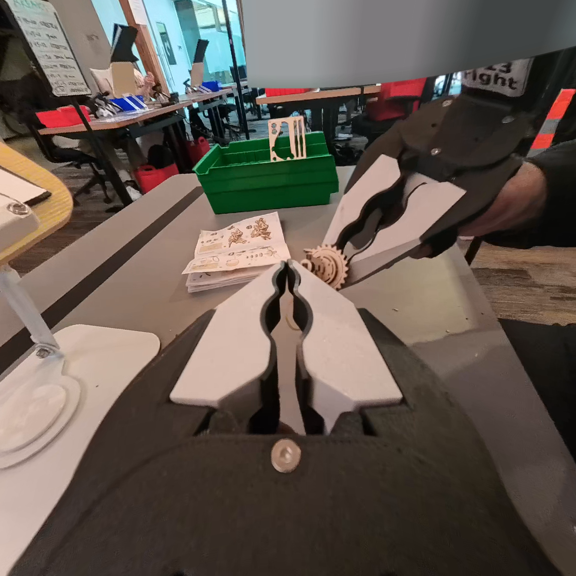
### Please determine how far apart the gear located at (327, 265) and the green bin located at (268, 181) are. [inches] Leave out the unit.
15.9

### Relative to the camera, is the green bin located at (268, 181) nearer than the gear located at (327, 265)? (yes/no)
No.

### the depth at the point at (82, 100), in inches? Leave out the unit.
89.8

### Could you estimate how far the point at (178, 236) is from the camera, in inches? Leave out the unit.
19.7

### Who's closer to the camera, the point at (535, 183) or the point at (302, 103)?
point at (535, 183)

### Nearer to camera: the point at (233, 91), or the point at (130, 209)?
point at (130, 209)

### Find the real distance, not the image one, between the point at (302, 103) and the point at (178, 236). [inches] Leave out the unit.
59.7

